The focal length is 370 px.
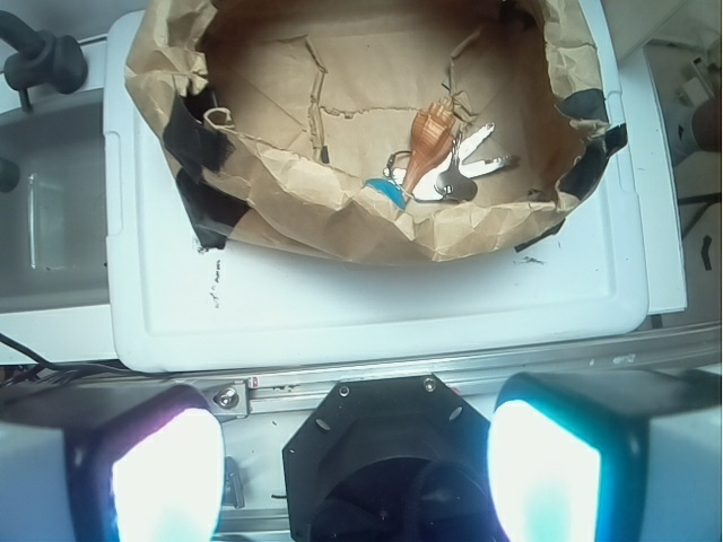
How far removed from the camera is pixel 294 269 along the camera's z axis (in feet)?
0.94

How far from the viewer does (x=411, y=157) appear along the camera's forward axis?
27.6 centimetres

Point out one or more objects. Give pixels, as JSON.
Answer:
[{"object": "shell", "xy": [428, 140]}, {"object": "white lid", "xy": [374, 306]}]

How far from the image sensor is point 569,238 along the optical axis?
286 mm

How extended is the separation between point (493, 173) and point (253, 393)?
0.25 meters

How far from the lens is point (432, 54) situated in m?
0.29

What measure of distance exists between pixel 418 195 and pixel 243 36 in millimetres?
188

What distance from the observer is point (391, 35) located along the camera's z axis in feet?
0.95

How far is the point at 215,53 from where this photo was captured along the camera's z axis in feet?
0.93

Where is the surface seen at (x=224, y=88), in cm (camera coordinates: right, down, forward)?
(-9.3, -14.7, 28.5)

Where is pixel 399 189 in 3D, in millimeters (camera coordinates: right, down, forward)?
(41, -64, 273)

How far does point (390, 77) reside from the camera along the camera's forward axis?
0.29 metres

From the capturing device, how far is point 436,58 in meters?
0.29

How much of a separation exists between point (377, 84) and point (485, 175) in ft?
0.36
